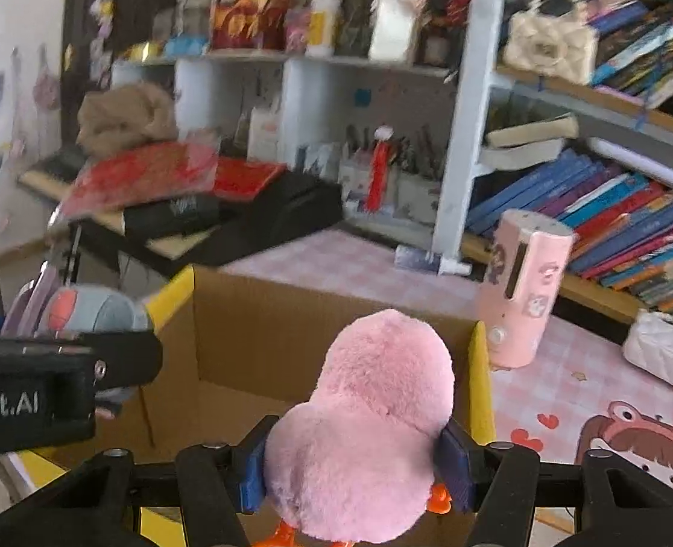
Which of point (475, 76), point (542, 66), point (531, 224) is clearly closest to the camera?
point (531, 224)

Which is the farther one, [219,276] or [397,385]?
[219,276]

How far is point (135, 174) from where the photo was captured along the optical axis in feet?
2.800

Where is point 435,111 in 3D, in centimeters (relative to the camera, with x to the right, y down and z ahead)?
(21.2, -35.7, 92.7)

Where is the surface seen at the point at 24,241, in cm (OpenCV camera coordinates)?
(-179.0, -22.9, 213.6)

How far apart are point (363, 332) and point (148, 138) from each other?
1.091m

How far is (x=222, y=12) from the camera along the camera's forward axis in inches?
33.50

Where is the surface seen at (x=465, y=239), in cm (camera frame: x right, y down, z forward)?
(20.9, -5.8, 71.6)

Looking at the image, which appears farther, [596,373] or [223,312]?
[596,373]

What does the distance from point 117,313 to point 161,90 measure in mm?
1146

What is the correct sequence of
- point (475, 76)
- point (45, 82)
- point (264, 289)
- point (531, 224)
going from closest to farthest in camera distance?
1. point (264, 289)
2. point (531, 224)
3. point (475, 76)
4. point (45, 82)

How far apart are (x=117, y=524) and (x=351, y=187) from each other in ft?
2.973

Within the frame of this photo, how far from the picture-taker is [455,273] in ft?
2.197

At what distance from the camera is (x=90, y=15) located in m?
1.688

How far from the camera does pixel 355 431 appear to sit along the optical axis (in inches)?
4.22

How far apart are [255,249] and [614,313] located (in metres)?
0.547

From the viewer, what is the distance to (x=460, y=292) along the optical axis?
625 mm

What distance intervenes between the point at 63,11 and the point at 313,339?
2570mm

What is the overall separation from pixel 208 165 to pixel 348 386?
82.1 cm

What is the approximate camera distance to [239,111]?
125.4cm

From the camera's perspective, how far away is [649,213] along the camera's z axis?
1.813ft

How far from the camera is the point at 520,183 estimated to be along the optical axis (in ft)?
2.201

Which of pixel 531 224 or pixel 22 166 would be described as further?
pixel 22 166
